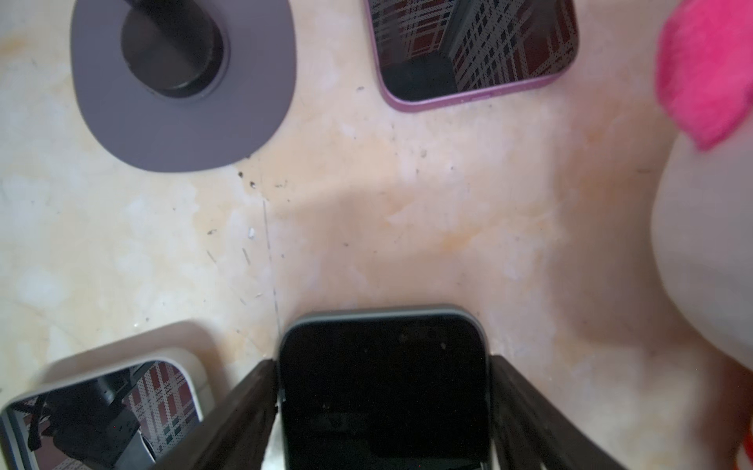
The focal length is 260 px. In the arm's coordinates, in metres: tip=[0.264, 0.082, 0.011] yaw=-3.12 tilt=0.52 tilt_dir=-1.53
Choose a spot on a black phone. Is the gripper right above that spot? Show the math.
Black phone: pixel (383, 391)
Going straight down, the gripper lands at: (380, 381)
Error right in the picture ≈ 0.001 m
Error up in the picture ≈ -0.001 m
Picture right, in the arm's axes = (cos(yaw), sin(yaw)) = (cos(-3.12), sin(-3.12)) = (-1.000, -0.022)
Picture up, in the arm's axes = (-sin(yaw), cos(yaw)) = (0.022, -1.000)
Move = error right × picture right + error up × picture up = 0.001 × (-1.000, -0.022) + (-0.001) × (0.022, -1.000) = (-0.001, 0.001) m
New position = tip + move = (0.264, 0.082) + (-0.001, 0.001) = (0.263, 0.083) m
Distance to move = √((-0.001)² + 0.001²) = 0.001 m
Lined up (within 0.02 m)? 0.001 < 0.02, so yes
